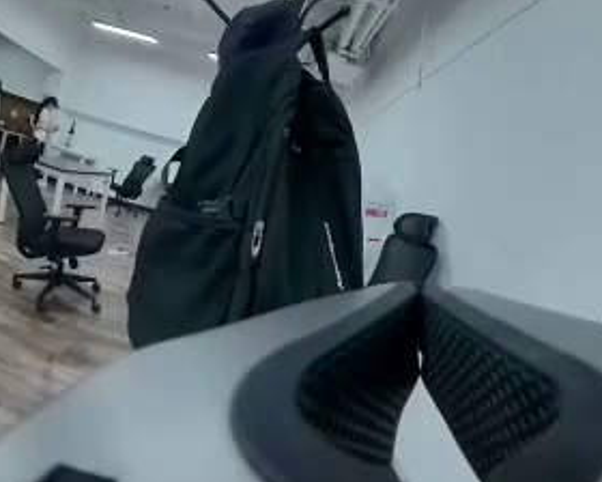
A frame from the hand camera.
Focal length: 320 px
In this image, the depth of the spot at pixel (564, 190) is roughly 0.84 m.
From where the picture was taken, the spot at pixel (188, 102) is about 5.37 m away.
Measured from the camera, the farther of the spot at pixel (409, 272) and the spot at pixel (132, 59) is the spot at pixel (132, 59).
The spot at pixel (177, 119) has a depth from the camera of 5.42 m.
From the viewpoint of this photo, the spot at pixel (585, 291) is 0.76 m away.
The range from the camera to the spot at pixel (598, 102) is 0.66 m.
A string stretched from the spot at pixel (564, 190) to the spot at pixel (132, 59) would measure 6.42 m.
